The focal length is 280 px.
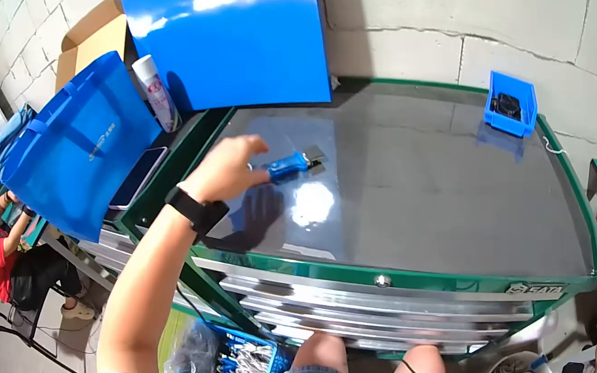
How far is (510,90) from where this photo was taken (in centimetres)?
44.6

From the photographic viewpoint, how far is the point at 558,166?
0.336 m

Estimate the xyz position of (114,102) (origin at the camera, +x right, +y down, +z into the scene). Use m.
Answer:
(-0.394, -0.186, 0.484)

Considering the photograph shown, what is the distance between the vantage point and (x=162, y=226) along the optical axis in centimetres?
27.0

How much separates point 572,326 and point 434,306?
3.889 feet

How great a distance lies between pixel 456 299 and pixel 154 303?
43.5cm

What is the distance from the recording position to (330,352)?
0.562m

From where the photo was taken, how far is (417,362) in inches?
19.49

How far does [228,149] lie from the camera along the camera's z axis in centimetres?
32.9

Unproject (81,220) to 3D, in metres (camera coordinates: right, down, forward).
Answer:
(-0.436, 0.056, 0.430)

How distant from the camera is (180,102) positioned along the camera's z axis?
2.155 ft

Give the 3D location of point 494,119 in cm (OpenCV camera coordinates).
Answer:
(36.5, -13.6, 42.2)

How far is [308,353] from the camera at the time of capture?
1.876 feet

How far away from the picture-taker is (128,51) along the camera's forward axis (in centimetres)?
54.3
